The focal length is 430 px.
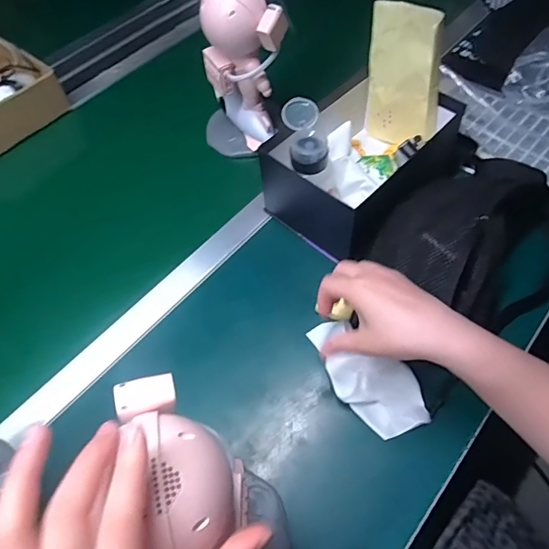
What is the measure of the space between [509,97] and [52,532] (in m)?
0.74

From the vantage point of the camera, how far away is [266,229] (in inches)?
22.70

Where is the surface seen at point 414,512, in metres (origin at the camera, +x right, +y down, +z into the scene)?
(0.133, 0.227, 0.409)

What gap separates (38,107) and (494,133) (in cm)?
69.8

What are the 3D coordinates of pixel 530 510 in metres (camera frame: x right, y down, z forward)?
(0.315, 0.291, 0.530)

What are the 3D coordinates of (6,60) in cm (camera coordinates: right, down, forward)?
(-47.0, -37.6, 75.4)

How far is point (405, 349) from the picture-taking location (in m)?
0.35

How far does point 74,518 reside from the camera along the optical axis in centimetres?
18.1

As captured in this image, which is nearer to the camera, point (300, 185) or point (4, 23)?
point (300, 185)

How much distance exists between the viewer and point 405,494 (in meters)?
0.42

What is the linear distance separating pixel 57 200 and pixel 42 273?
13.7cm

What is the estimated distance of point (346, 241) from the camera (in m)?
0.50

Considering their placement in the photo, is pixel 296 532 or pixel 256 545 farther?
pixel 296 532

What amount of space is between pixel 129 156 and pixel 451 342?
72.5cm

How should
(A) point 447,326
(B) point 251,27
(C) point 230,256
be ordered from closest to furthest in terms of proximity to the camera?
(A) point 447,326 < (B) point 251,27 < (C) point 230,256

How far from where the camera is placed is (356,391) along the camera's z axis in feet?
1.43

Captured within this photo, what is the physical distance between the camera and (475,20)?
82.0cm

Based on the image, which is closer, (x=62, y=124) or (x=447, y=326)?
(x=447, y=326)

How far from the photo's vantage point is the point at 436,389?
43.9 centimetres

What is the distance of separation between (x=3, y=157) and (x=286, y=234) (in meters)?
0.51

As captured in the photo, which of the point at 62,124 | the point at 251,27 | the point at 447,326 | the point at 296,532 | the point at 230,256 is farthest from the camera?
the point at 62,124

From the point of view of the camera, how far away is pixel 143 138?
84.8 cm

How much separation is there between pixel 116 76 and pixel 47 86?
12.3 cm
